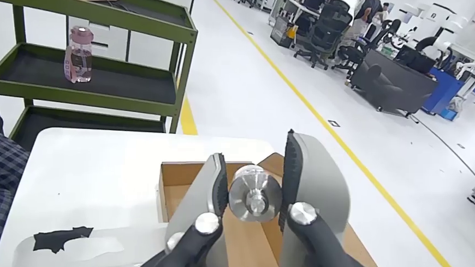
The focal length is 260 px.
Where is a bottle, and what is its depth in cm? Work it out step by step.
Location: (78, 56)
Endpoints: (76, 82), (80, 26)
Apparent size = sqrt((80 - 76)**2 + (82 - 26)**2) = 56 px
Actual size ~ 21.9 cm
Distance from the camera = focal length * actual size / apparent size = 260 * 21.9 / 56 = 101.7 cm
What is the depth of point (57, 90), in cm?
88.2
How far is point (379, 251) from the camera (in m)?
1.391
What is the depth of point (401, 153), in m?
2.455
